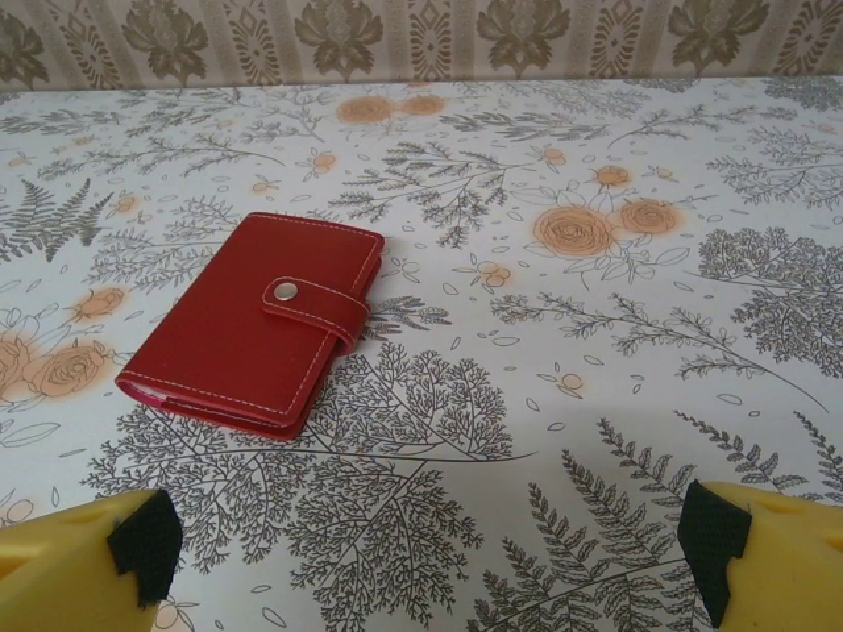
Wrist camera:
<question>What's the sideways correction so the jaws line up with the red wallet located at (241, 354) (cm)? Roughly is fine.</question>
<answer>left 7cm</answer>
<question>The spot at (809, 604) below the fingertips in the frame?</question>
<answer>yes</answer>
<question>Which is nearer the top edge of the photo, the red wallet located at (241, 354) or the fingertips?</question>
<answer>the red wallet located at (241, 354)</answer>
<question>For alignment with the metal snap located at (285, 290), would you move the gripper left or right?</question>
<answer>left</answer>
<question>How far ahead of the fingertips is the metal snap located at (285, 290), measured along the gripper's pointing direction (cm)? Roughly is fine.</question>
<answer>around 13cm</answer>
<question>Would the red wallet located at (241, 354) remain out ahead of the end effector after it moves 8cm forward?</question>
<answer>yes</answer>
